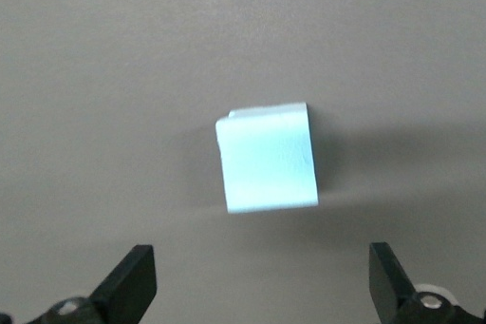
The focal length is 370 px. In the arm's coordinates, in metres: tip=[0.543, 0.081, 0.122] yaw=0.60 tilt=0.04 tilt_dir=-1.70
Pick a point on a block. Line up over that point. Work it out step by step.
Block: at (263, 141)
Spot straight below the gripper: (278, 188)
Gap right in the image ~ -0.004 m
Gap up in the image ~ 0.047 m
Image right, in the arm's axes = (cos(yaw), sin(yaw)) = (cos(0.60), sin(0.60)) = (0.825, 0.565)
Image up, in the arm's axes = (-sin(yaw), cos(yaw)) = (-0.565, 0.825)
Move = gap right * image right + gap up * image up = -0.004 * (0.825, 0.565) + 0.047 * (-0.565, 0.825) = (-0.030, 0.037) m
Goal = tip + move = (0.543, 0.081) + (-0.030, 0.037) = (0.513, 0.118) m
Length of the move = sqrt((-0.030)**2 + 0.037**2) = 0.048 m
Lined up before moving (within 0.02 m)? 0.048 >= 0.02, so no
